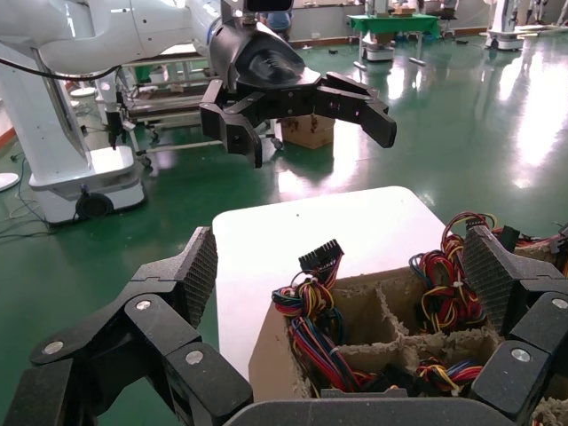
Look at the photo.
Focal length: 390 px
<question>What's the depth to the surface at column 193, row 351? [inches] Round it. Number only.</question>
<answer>3</answer>
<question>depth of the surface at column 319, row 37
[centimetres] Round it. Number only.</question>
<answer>566</answer>
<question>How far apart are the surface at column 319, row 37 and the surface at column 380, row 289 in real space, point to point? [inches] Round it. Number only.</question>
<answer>232</answer>
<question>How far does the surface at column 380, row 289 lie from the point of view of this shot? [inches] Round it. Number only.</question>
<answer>16</answer>
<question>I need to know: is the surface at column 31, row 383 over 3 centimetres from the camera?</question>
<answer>yes</answer>
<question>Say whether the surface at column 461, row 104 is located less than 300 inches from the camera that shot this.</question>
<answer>yes</answer>
